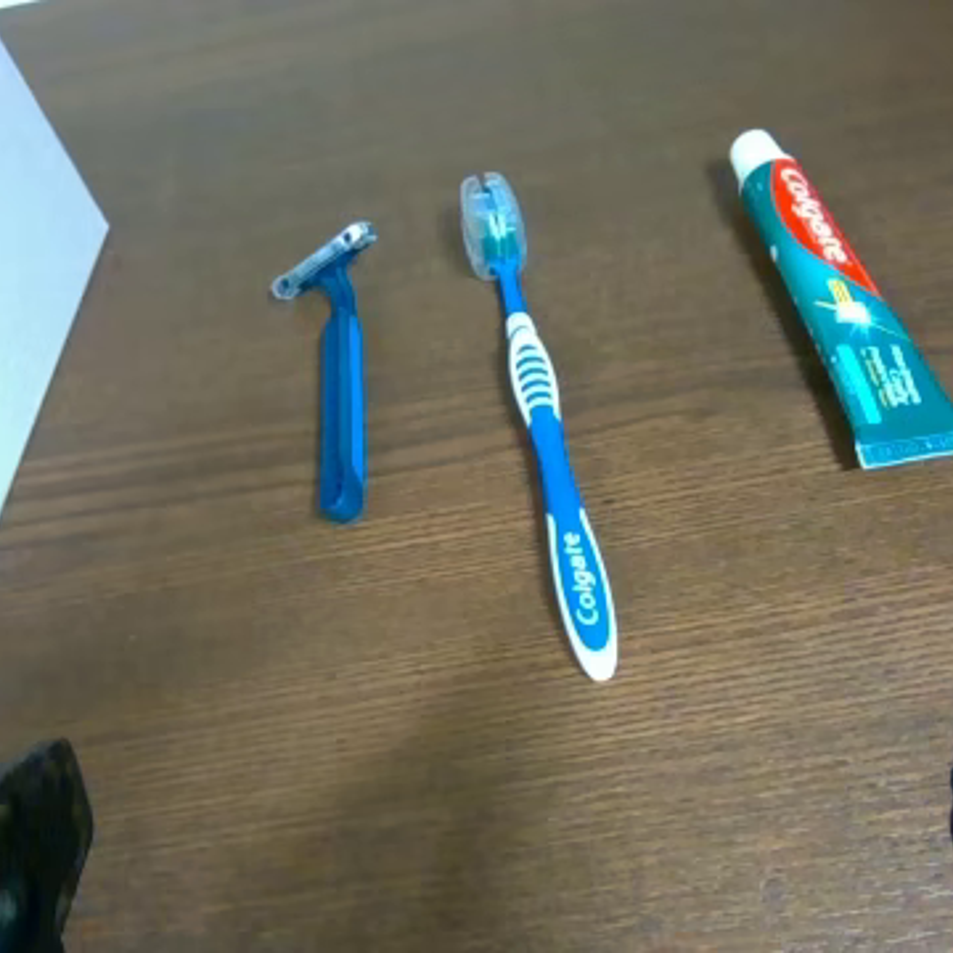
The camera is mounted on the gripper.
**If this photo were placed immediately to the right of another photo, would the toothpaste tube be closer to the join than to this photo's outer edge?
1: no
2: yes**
1

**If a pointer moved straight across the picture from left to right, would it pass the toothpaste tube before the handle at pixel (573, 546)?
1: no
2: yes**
1

